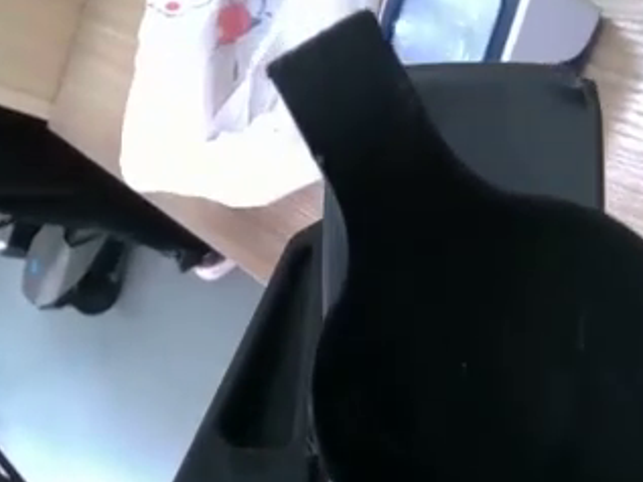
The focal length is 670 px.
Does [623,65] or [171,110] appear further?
[171,110]

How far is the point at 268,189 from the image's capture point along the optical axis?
0.47 m

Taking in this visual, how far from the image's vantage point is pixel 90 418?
2027 mm

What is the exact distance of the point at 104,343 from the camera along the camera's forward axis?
2057mm

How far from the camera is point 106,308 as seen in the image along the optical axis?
2.06m

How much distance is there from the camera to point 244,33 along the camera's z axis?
1.804 feet

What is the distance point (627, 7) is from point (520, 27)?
0.240ft

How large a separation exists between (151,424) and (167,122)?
4.805 ft

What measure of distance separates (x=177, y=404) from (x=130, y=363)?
270mm

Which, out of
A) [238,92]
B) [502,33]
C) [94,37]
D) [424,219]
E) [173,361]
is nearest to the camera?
[424,219]

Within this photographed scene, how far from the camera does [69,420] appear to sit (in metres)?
2.10

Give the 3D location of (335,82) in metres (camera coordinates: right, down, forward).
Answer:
(0.001, -0.015, 0.062)

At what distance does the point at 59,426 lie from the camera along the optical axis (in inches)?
84.33

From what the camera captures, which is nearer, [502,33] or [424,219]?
[424,219]

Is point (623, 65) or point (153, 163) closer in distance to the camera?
point (623, 65)

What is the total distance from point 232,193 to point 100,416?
1709mm

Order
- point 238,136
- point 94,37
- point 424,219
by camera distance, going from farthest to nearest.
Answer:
point 94,37
point 238,136
point 424,219

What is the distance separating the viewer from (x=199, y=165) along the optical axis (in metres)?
0.43

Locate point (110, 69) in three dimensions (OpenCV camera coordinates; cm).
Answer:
(-22.1, -18.0, 73.2)

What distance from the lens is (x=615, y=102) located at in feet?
1.03

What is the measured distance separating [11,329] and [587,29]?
2.61m

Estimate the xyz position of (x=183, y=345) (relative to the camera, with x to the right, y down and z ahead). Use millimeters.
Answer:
(-360, 279, 1775)

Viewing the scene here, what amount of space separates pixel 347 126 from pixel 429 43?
11.24 inches
